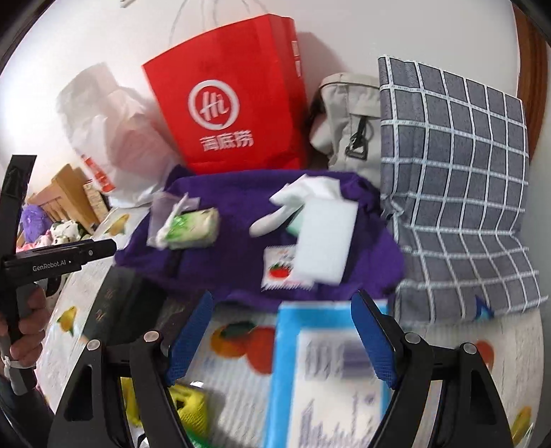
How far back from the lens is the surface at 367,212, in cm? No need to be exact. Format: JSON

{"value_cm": 26}

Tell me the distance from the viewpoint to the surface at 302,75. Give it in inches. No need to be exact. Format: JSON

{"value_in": 12}

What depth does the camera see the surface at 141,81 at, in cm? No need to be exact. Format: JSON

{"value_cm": 37}

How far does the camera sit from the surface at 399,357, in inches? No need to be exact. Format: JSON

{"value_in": 2}

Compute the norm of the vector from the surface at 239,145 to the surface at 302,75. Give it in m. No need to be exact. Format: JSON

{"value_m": 0.17}

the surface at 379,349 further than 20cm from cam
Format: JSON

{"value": false}

